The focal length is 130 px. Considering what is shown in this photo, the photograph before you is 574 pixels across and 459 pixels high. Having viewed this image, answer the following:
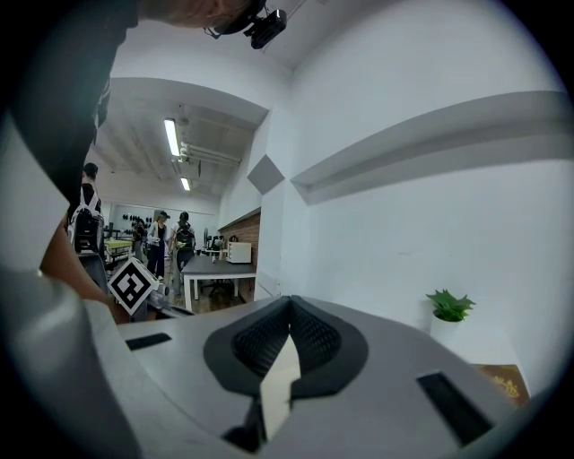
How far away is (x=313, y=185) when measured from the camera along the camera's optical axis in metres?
0.87

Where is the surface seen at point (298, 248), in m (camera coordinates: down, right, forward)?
(0.117, 0.051, 0.848)

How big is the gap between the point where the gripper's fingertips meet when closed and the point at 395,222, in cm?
55.6

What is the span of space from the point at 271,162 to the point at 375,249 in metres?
0.76

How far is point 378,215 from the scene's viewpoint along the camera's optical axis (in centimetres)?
52.1

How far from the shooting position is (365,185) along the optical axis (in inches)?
22.57

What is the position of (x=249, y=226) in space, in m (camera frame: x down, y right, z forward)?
(-0.058, -0.601, 1.974)

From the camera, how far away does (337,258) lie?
67.4 centimetres

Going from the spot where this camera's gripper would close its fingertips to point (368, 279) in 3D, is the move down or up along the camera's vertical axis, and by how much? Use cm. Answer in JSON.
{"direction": "down", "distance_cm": 16.2}

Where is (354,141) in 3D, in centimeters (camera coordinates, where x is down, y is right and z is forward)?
(-35.9, 26.0, 45.9)

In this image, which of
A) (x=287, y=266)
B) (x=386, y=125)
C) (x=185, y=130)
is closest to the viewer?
(x=386, y=125)

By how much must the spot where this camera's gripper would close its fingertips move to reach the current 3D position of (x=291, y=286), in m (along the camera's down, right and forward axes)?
(0.294, 0.013, 0.695)

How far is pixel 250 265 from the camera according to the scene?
1577 mm

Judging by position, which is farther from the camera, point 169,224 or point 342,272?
point 169,224

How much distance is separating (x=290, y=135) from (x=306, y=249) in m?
0.83

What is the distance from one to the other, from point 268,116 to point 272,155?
0.43 metres

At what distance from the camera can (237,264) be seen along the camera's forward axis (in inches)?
61.77

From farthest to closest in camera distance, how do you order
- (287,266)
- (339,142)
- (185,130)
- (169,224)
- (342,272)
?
(169,224) > (185,130) > (287,266) > (342,272) > (339,142)

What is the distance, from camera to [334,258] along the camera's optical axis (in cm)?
69.0

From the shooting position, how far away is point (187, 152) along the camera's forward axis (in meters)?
2.10

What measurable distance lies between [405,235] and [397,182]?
0.709 feet

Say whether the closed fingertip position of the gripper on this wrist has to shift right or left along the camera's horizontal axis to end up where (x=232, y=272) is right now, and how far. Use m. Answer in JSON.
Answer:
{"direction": "left", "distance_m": 0.544}

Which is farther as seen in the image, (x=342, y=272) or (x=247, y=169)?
(x=247, y=169)

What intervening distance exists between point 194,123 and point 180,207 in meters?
3.46

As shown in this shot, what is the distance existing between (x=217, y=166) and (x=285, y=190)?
3251 mm

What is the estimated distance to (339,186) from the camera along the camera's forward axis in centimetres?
70.1

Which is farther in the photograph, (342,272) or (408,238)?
(342,272)
